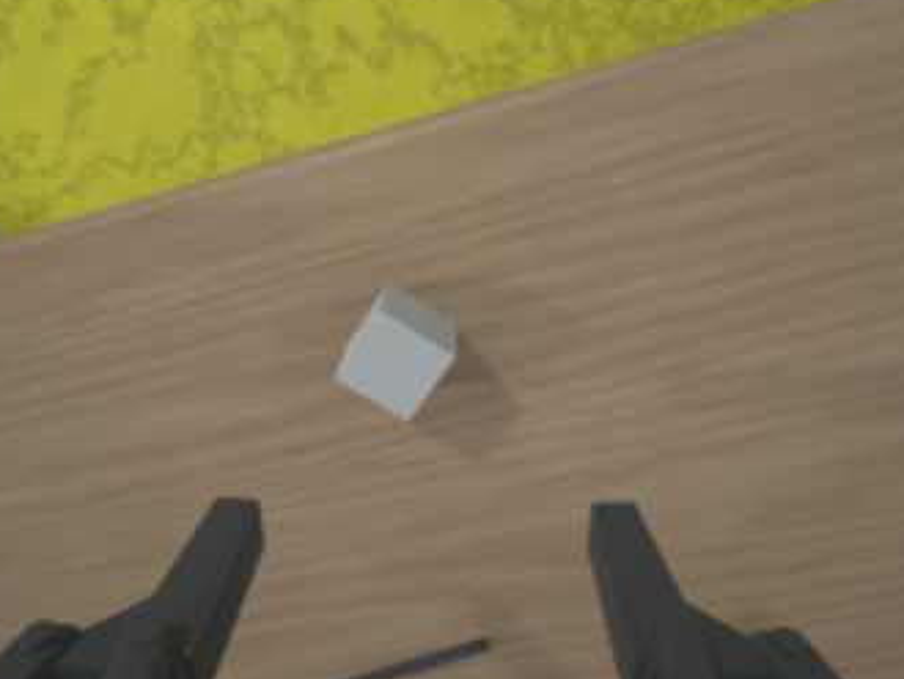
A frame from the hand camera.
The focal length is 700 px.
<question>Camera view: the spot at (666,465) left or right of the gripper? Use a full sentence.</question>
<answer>Measured against the claw, the spot at (666,465) lies right.</answer>
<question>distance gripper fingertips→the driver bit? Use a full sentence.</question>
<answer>The driver bit lies roughly 11.5 centimeters from the fingertips.</answer>
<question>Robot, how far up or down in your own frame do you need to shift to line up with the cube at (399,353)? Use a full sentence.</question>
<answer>In the gripper's frame, the cube at (399,353) sits relative to its pointing line, up or down, at 1.9 centimeters up.</answer>
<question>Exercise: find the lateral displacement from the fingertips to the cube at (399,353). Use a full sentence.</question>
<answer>The left-right offset of the cube at (399,353) with respect to the end effector is 0.8 centimeters to the left.</answer>
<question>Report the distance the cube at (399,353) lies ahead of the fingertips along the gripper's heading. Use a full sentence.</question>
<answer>In the gripper's forward direction, the gap from the tips to the cube at (399,353) measures 3.9 centimeters.</answer>
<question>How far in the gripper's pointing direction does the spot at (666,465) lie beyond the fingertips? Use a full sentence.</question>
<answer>The forward distance from the fingertips along the gripper's axis to the spot at (666,465) is 5.9 centimeters.</answer>
